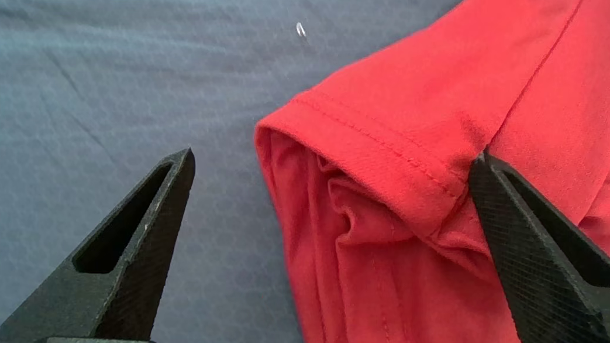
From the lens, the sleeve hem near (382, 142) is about 14 cm away.
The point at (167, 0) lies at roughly 22 cm from the camera.
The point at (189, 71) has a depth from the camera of 20 cm.
